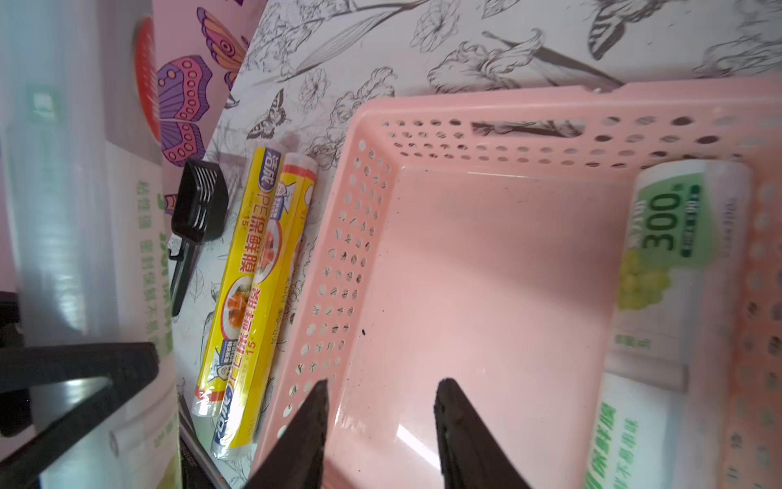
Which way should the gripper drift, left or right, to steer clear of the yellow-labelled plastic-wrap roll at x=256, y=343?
right
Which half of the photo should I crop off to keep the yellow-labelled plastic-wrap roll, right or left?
right
